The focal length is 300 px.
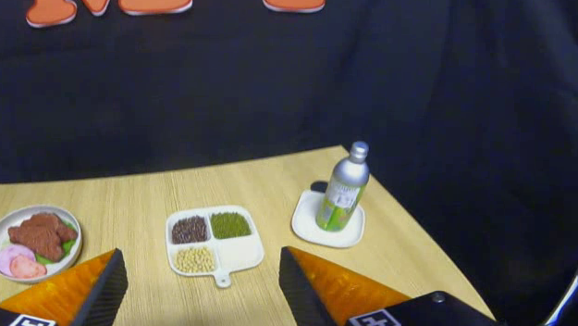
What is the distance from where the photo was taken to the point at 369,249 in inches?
20.31

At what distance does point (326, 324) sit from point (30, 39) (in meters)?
0.71

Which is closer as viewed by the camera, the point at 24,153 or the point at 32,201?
the point at 32,201

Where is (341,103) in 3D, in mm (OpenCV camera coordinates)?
(145, -174, 786)

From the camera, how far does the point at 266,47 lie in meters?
0.61

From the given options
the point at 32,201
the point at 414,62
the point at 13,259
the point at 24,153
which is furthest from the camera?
the point at 414,62

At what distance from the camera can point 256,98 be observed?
2.263ft

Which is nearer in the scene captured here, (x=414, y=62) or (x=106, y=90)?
(x=106, y=90)

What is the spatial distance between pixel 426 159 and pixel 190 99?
77.7cm

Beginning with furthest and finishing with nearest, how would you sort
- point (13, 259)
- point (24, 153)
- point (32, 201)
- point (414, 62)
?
1. point (414, 62)
2. point (24, 153)
3. point (32, 201)
4. point (13, 259)

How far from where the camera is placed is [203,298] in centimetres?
40.0

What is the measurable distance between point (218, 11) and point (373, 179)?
1.739 feet

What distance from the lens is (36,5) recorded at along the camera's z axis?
0.36 metres

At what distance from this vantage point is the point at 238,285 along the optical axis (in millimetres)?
428

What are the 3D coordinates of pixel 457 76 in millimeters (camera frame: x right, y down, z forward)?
(527, -263, 774)

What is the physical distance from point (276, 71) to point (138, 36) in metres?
0.32

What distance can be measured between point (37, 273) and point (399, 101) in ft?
3.26

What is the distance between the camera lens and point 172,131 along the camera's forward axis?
0.67 m

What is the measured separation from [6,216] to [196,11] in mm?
618

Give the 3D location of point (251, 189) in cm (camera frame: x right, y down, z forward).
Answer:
(-7.8, 6.4, 63.5)

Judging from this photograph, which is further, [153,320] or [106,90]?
[106,90]

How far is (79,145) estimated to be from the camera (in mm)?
611

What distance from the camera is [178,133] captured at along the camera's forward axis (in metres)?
0.68
